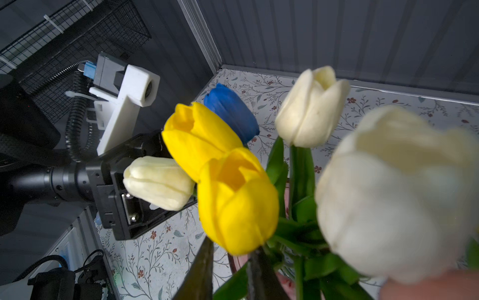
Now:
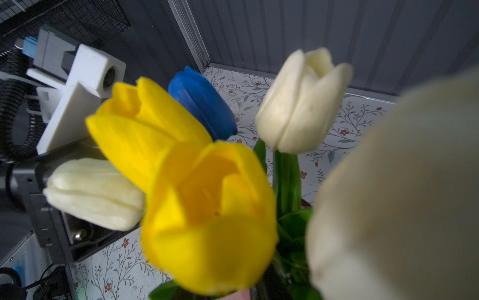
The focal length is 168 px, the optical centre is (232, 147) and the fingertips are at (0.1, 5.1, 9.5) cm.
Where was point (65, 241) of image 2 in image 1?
[125, 222]
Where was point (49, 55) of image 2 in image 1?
[104, 76]
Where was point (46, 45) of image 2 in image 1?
[103, 67]
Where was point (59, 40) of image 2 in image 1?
[112, 63]
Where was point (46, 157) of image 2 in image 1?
[105, 156]
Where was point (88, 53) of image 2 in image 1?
[134, 71]
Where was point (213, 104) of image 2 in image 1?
[241, 112]
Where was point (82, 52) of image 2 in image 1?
[129, 71]
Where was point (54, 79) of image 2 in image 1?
[109, 94]
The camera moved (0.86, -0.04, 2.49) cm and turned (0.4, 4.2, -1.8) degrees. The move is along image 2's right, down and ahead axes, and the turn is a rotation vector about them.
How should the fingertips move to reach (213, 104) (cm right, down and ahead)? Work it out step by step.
Match in image 1: (241, 112)
Lens distortion: small
Without the rotation = (241, 112) rotated by (-0.4, -4.2, 1.8) degrees = (230, 113)
Shift in x = 230 - 213 = 17 px
Pixels from centre = 230 - 232 = -2 px
Depth = (focal length * move right - pixels from centre * move ahead) / shift = (168 * 0.86 - (-2) * 2.49) / 17 = (144.48 - (-4.98)) / 17 = 149.46 / 17 = 8.8 cm
Right of the camera = (x - centre x) * depth / focal length = (213 - 232) * 8.8 / 168 = -1.0 cm
Down from the camera = (y - centre y) * depth / focal length = (104 - 147) * 8.8 / 168 = -2.3 cm
Offset = (right, down, depth) - fingertips = (-1.0, -2.3, 8.8) - (0.1, 5.1, 9.5) = (-1.1, -7.4, -0.7) cm
Would the fingertips close on that exact spot? no
